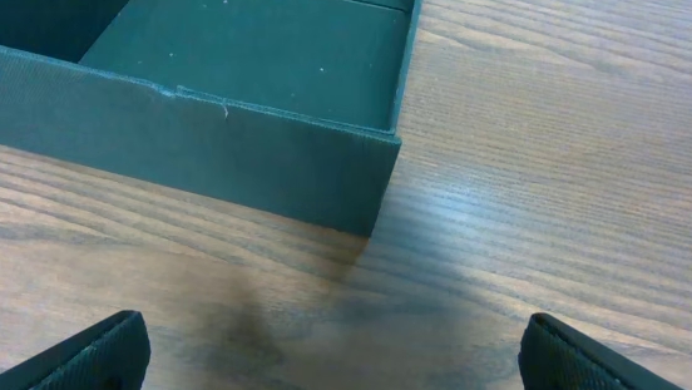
How far away does the surface at 484,161 sit from the point where this was shot? 23.2 cm
Of the surface at 38,332 and the surface at 19,189, which has the smaller depth? The surface at 38,332
Is the surface at 68,183 out past 30 cm from the camera? No
Could you estimate how far the surface at 109,380 is from the camera? 8.0 cm
Give me the depth of the surface at 123,282. 18.2 cm
